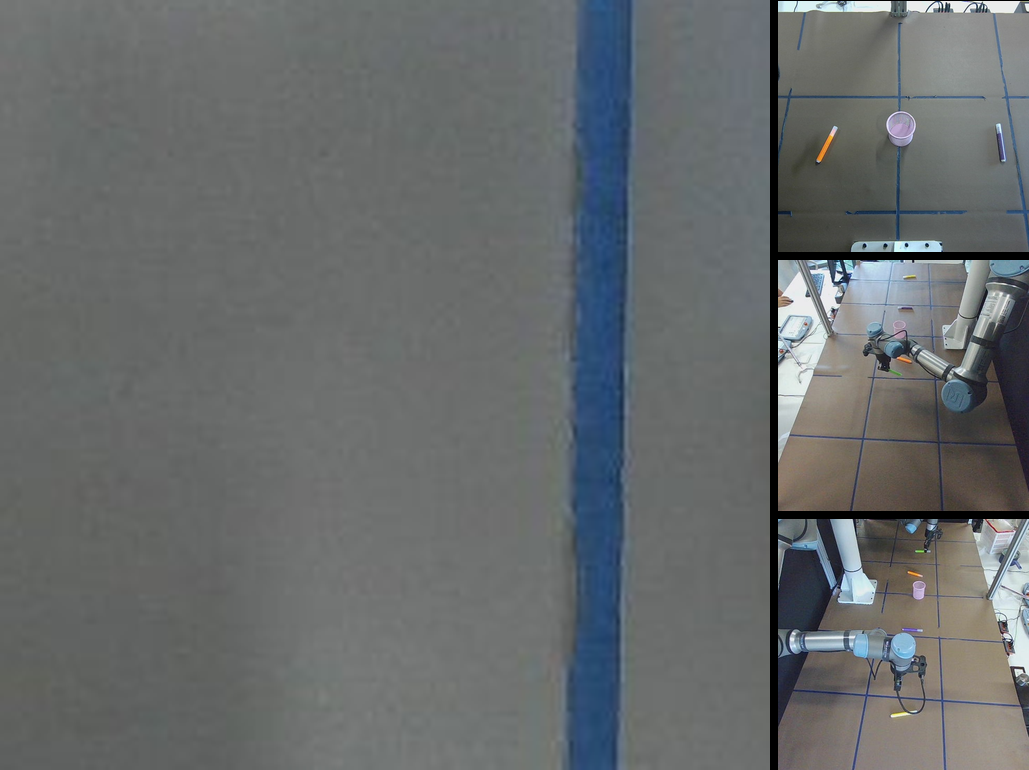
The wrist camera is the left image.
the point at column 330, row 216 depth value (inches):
13.0
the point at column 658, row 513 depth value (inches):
13.0
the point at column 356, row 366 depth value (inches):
13.1
